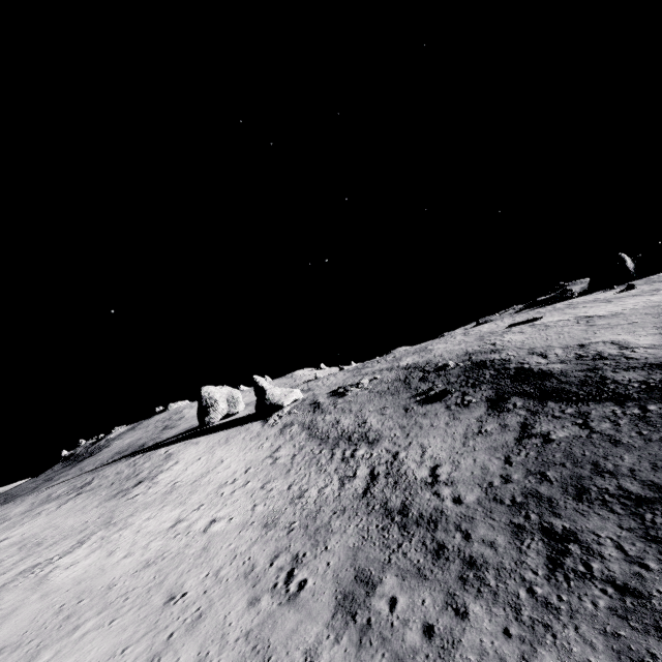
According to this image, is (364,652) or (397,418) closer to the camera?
(364,652)

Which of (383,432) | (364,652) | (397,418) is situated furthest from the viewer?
(397,418)

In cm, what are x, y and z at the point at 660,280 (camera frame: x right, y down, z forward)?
(6177, -941, 6206)

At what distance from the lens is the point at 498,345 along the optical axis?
40.8 meters

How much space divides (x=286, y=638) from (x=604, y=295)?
7654 centimetres

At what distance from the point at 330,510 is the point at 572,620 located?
13.9m

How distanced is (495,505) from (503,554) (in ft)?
11.4

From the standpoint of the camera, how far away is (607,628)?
7320 millimetres

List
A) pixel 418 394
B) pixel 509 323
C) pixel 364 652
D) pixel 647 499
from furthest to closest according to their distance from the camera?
pixel 509 323 > pixel 418 394 > pixel 647 499 > pixel 364 652

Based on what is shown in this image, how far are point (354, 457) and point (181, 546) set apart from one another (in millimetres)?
13263

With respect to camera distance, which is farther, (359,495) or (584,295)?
(584,295)

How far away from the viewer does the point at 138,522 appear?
24500 millimetres

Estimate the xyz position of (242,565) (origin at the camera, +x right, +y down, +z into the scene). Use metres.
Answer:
(-4.40, 11.67, 16.48)

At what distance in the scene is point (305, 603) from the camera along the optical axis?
12227 mm

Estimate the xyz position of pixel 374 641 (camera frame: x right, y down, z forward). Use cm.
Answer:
(125, 880, 938)

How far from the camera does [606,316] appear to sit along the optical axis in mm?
39875

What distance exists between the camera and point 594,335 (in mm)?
32375

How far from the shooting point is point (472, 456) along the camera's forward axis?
20.0m

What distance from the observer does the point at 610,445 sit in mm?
14859

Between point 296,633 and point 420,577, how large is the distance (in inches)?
176

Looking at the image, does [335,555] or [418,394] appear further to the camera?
[418,394]

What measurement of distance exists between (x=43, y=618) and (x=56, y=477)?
66.8 m

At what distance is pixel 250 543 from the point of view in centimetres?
1855
